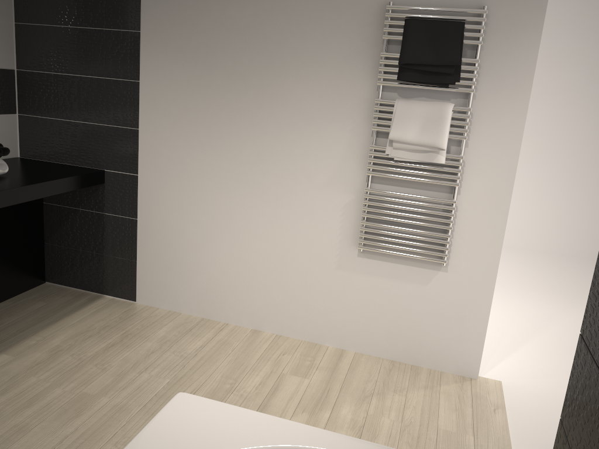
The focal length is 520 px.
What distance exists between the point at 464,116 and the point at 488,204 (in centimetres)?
47

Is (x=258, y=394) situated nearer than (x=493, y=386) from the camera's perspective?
Yes

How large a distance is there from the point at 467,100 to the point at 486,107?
98 millimetres

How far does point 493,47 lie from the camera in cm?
247

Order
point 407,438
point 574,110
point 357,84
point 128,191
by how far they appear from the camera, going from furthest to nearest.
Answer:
point 574,110, point 128,191, point 357,84, point 407,438

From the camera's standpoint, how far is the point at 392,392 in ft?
8.60

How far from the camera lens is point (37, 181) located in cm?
276

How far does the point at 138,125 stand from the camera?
3104 millimetres

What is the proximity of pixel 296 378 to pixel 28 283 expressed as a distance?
195 centimetres

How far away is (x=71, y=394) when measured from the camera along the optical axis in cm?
238

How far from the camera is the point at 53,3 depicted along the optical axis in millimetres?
3106

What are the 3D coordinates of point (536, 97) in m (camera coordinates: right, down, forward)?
(2.36, -1.09, 5.16)

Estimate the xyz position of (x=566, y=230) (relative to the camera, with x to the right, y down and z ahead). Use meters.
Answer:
(2.74, 0.24, 5.33)

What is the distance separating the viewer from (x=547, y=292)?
424 centimetres

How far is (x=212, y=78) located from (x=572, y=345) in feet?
9.17

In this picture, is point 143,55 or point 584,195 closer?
point 143,55

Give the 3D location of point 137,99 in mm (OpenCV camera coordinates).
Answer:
(-962, -639, 3071)

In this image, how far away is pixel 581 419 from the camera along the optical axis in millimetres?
1364

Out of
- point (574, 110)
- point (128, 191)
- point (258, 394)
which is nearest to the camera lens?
point (258, 394)

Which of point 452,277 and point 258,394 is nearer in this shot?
point 258,394

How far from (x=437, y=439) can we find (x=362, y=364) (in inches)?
25.7

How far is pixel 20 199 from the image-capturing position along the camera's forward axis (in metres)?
2.62

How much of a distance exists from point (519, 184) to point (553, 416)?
326 cm
